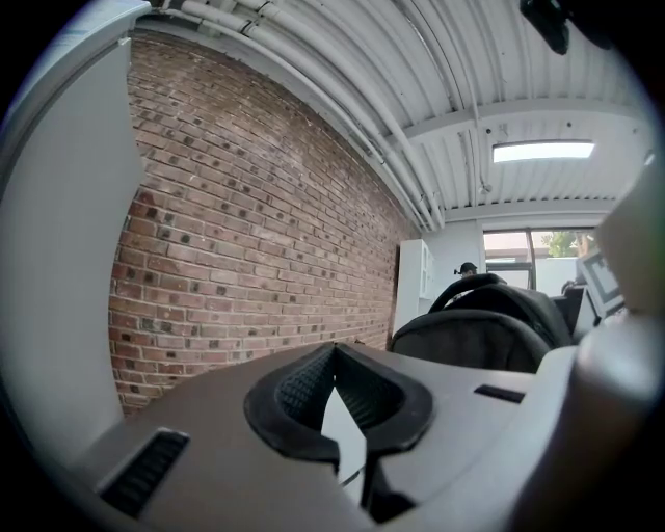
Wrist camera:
closer one (the point at (x=409, y=267), the point at (x=266, y=288))	point at (x=266, y=288)
the point at (x=426, y=197) distance to camera (m)	1.9
camera depth of the point at (x=419, y=173) (m)	1.4
more distant of the point at (x=370, y=284) / the point at (x=400, y=358)	point at (x=370, y=284)
the point at (x=264, y=288) depth from viewpoint (m)	0.7
